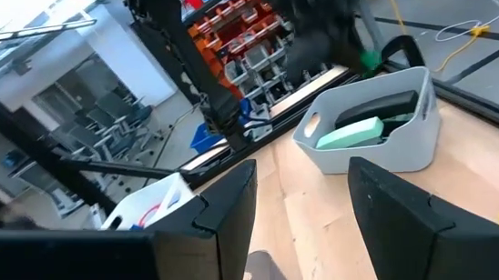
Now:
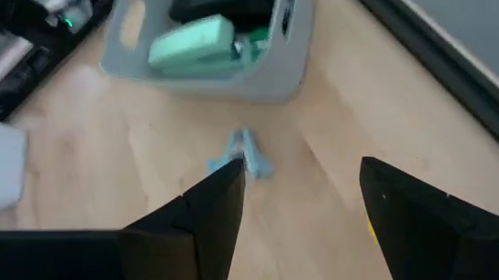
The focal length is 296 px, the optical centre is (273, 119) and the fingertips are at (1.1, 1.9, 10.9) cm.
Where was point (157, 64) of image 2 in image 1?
[322, 148]
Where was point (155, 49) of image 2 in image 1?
[322, 140]
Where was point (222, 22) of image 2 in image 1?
[377, 119]
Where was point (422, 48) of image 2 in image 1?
out of view
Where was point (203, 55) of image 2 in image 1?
[358, 140]
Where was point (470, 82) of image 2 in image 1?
out of view
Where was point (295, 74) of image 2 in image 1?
[428, 151]
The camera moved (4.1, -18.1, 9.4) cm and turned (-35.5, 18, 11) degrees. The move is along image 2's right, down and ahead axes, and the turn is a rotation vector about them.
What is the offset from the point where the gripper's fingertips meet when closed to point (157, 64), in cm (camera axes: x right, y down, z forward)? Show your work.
Same point in image 1: (322, 148)
Lens distortion: small
With the camera's turn undone = (322, 148) rotated by (35.5, -18, -11) degrees = (211, -54)
Disparity in y = -54 − 64 = -118 px
Pixels from centre = -54 − 119 = -173 px
Depth = (focal length × move down − pixels from centre × move ahead) ÷ disparity = (296 × (-18.1) − (-173) × 9.4) ÷ (-118) = (-5357.6 − (-1626.2)) ÷ (-118) = -3731.4 ÷ (-118) = 31.6 cm
Right of the camera = (x − centre x) × depth ÷ focal length = (157 − 273) × 31.6 ÷ 296 = -12.4 cm
Down from the camera = (y − centre y) × depth ÷ focal length = (64 − 119) × 31.6 ÷ 296 = -5.9 cm
From the fingertips = (right, down, depth) − fingertips = (-12.4, -5.9, 31.6) − (1.1, 1.9, 10.9) = (-13.5, -7.8, 20.7) cm
Would the fingertips close on that exact spot? no
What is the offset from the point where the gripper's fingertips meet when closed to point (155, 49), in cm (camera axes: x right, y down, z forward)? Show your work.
Same point in image 1: (322, 140)
Lens distortion: small
With the camera's turn undone = (322, 140) rotated by (35.5, -18, -11) degrees = (209, -64)
Disparity in y = -64 − 49 = -113 px
Pixels from centre = -64 − 119 = -183 px
Depth = (focal length × move down − pixels from centre × move ahead) ÷ disparity = (296 × (-18.1) − (-183) × 9.4) ÷ (-113) = (-5357.6 − (-1720.2)) ÷ (-113) = -3637.4 ÷ (-113) = 32.2 cm
Right of the camera = (x − centre x) × depth ÷ focal length = (155 − 273) × 32.2 ÷ 296 = -12.8 cm
Down from the camera = (y − centre y) × depth ÷ focal length = (49 − 119) × 32.2 ÷ 296 = -7.6 cm
From the fingertips = (right, down, depth) − fingertips = (-12.8, -7.6, 32.2) − (1.1, 1.9, 10.9) = (-13.9, -9.5, 21.3) cm
Would the fingertips close on that exact spot? no
